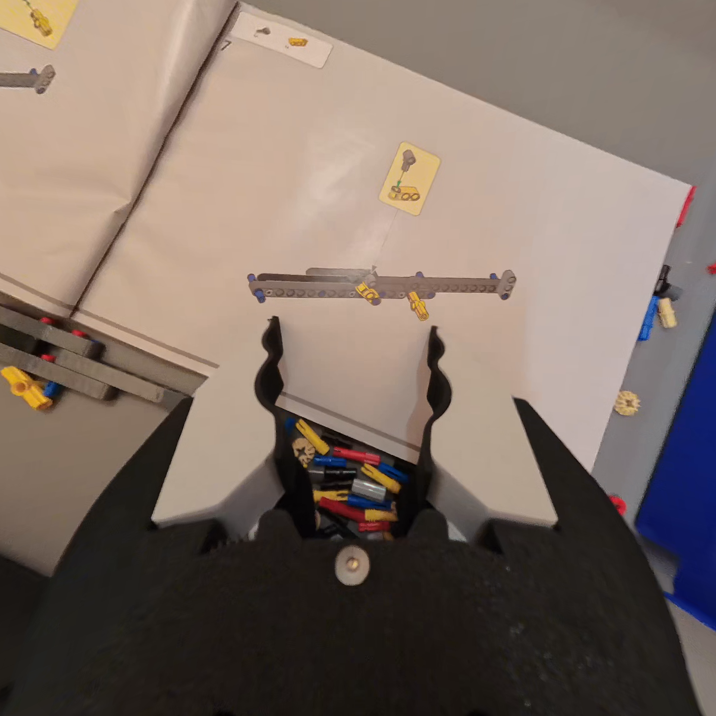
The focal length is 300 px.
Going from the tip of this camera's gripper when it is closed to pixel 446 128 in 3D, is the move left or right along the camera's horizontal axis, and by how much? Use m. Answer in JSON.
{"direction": "right", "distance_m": 0.049}

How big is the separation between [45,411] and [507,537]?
0.203 metres

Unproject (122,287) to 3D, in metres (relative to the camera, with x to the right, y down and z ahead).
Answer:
(-0.120, -0.036, 0.153)

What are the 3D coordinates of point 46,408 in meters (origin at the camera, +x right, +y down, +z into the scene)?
(-0.153, 0.025, 0.147)

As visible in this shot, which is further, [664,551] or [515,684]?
[664,551]

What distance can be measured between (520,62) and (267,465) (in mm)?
241

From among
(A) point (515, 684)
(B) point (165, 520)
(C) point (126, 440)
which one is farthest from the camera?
(C) point (126, 440)

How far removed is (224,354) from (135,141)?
0.123m

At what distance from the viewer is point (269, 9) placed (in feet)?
0.537

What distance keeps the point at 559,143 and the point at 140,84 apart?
229mm

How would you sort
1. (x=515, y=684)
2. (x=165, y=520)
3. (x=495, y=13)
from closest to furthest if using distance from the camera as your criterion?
(x=515, y=684) < (x=165, y=520) < (x=495, y=13)

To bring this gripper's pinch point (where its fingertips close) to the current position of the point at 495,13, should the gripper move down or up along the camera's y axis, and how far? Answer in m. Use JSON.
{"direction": "up", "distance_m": 0.179}

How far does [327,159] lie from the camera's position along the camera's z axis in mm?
162

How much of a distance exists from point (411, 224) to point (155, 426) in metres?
0.167

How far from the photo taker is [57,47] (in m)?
0.161

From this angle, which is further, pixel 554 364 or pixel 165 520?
pixel 554 364

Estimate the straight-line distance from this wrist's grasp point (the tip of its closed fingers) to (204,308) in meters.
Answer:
0.078

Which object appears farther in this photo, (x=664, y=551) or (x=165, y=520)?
(x=664, y=551)

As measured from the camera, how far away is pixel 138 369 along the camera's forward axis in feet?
0.495

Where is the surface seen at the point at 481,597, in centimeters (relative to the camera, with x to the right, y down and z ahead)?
(1.9, 3.6, 4.6)

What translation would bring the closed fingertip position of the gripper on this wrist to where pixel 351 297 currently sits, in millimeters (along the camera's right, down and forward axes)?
(-3, -16, 5)

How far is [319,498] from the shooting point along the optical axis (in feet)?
0.479

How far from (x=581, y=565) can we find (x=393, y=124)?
0.647 ft

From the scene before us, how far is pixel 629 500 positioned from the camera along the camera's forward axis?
0.504 ft

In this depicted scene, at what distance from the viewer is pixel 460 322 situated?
0.520 feet

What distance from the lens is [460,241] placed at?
6.36 inches

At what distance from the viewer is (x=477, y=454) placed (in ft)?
0.239
